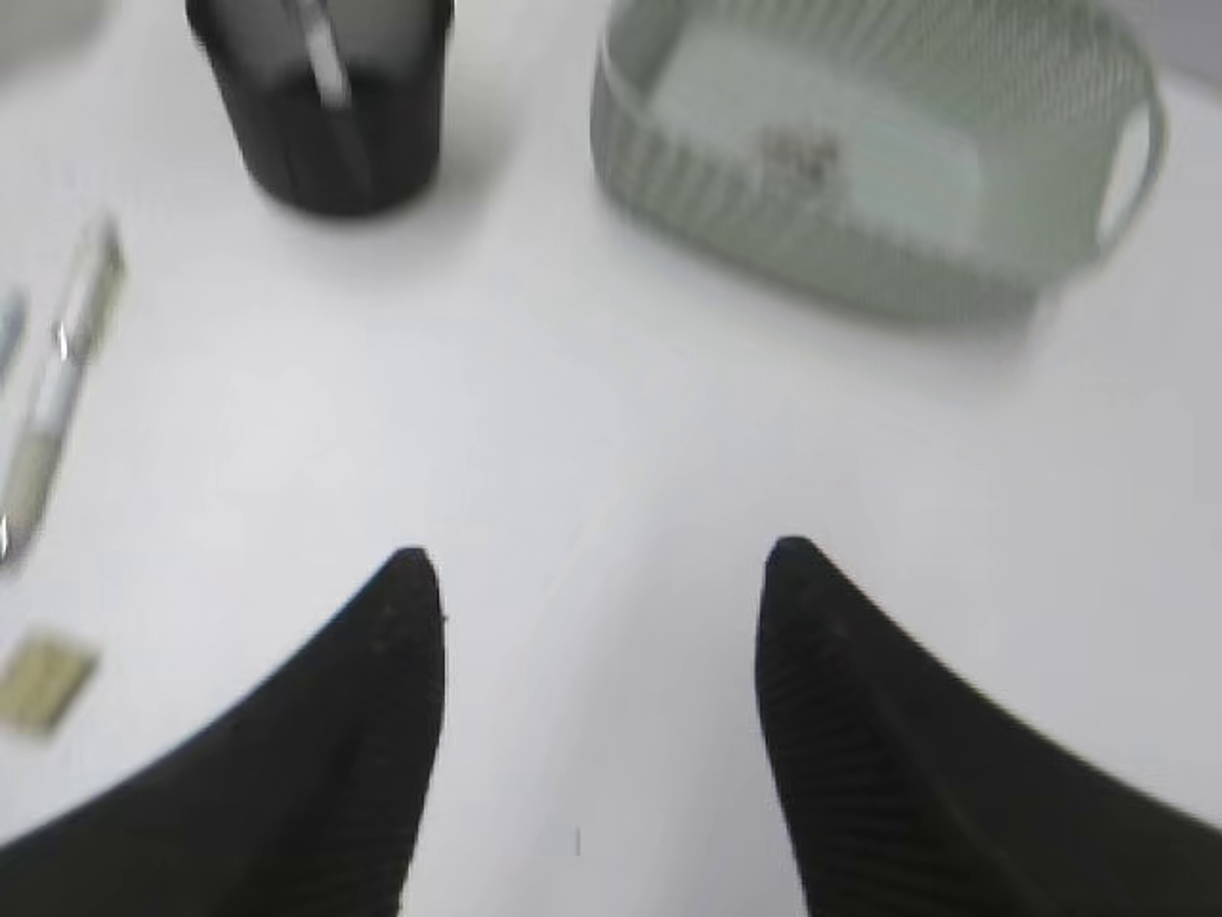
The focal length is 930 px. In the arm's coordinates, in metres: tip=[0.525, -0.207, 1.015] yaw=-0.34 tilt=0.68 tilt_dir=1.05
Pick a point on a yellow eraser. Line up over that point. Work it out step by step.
Yellow eraser: pixel (48, 669)
Where the gripper would land: (509, 639)
Error right in the picture ≈ -0.146 m
Error up in the picture ≈ -0.007 m
Picture right, in the arm's axes = (cos(yaw), sin(yaw)) = (cos(-0.34), sin(-0.34)) = (0.943, -0.333)
Picture up, in the arm's axes = (-sin(yaw), cos(yaw)) = (0.333, 0.943)
Move = error right * picture right + error up * picture up = -0.146 * (0.943, -0.333) + (-0.007) * (0.333, 0.943) = (-0.140, 0.042) m
Goal = tip + move = (0.525, -0.207) + (-0.140, 0.042) = (0.385, -0.165) m
Distance to move = sqrt((-0.140)^2 + 0.042^2) = 0.146 m
Already lined up (within 0.02 m)? 0.146 >= 0.02, so no
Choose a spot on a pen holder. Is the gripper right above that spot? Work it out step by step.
Pen holder: pixel (329, 157)
Where the gripper would land: (509, 639)
Error right in the picture ≈ -0.066 m
Error up in the picture ≈ 0.165 m
Picture right, in the arm's axes = (cos(yaw), sin(yaw)) = (cos(-0.34), sin(-0.34)) = (0.943, -0.333)
Picture up, in the arm's axes = (-sin(yaw), cos(yaw)) = (0.333, 0.943)
Move = error right * picture right + error up * picture up = -0.066 * (0.943, -0.333) + 0.165 * (0.333, 0.943) = (-0.007, 0.178) m
Goal = tip + move = (0.525, -0.207) + (-0.007, 0.178) = (0.518, -0.029) m
Distance to move = sqrt((-0.007)^2 + 0.178^2) = 0.178 m
Lined up (within 0.02 m)? 0.178 >= 0.02, so no
